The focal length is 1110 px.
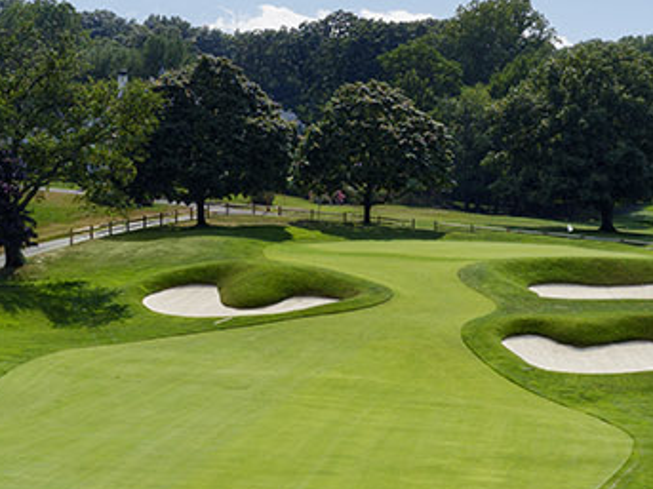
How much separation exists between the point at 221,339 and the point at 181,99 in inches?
1353

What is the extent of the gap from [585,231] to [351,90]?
1862cm

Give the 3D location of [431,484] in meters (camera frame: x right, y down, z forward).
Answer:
(1.70, 3.95, 18.70)

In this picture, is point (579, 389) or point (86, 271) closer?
point (579, 389)

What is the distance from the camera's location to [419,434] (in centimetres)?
2265

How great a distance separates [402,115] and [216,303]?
117 feet

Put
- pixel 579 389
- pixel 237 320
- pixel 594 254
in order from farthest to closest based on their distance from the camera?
pixel 594 254 > pixel 237 320 > pixel 579 389

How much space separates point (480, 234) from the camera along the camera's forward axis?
2595 inches

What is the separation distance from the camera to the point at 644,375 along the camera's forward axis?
31.4 metres

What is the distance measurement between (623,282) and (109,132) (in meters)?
25.2

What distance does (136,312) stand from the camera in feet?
134

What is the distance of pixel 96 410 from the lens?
75.8 ft

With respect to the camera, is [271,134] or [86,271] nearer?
[86,271]

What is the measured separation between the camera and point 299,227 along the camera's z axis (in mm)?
67537

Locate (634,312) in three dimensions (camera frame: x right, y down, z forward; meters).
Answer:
(9.83, 2.15, 36.32)

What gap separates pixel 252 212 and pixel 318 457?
60055 mm

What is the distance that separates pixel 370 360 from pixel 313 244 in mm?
26190

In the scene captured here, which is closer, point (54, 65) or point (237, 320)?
point (237, 320)

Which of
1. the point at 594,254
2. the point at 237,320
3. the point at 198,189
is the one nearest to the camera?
the point at 237,320

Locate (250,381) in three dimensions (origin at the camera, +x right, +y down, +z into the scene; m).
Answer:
(-1.94, 3.37, 27.54)

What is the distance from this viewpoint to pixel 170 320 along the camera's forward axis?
127 feet

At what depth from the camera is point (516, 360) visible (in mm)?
32594

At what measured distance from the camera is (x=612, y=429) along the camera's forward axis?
25.3 m
